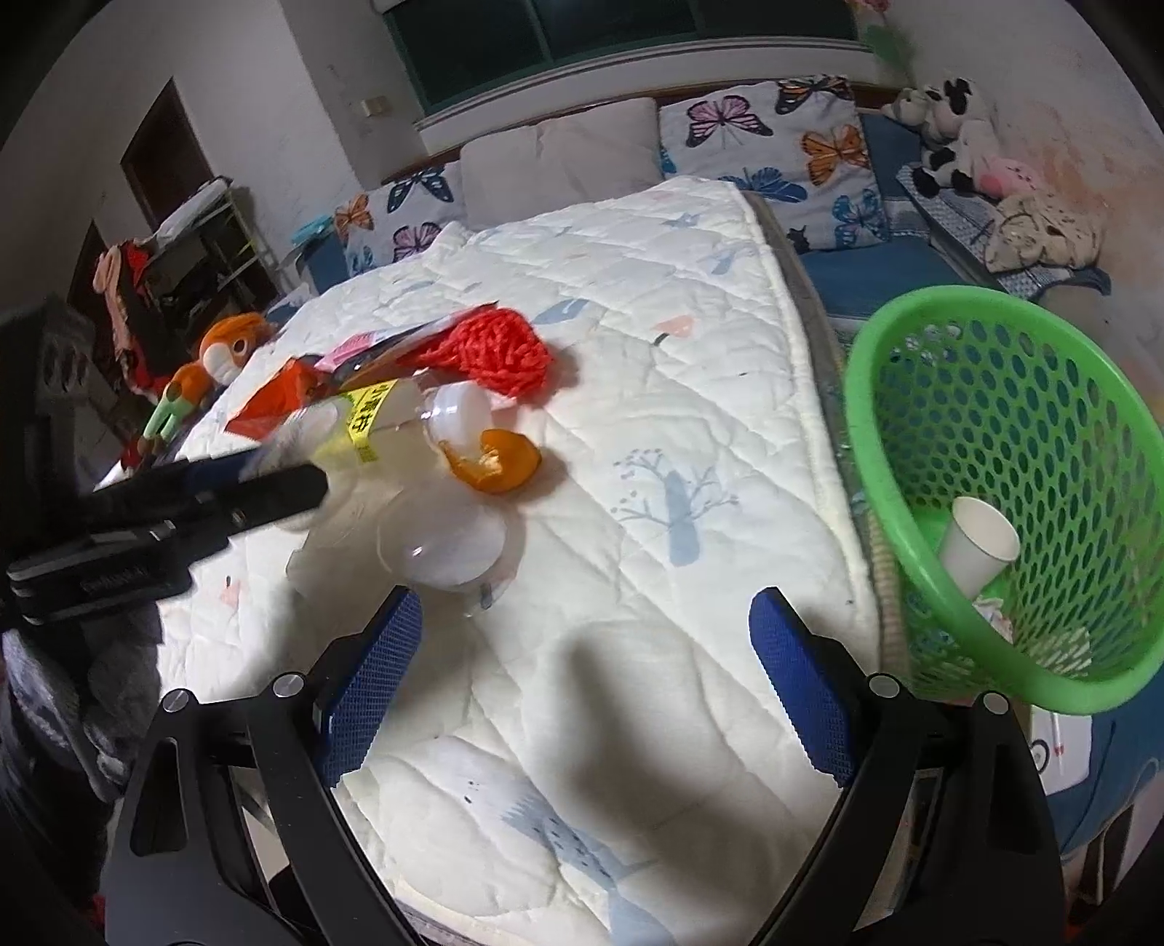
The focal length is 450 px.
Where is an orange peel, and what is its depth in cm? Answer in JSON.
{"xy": [497, 458], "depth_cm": 18.7}
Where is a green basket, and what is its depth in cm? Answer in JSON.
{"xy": [873, 378], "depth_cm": 18.9}
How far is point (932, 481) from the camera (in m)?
0.321
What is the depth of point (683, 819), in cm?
10.3
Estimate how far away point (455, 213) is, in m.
1.139
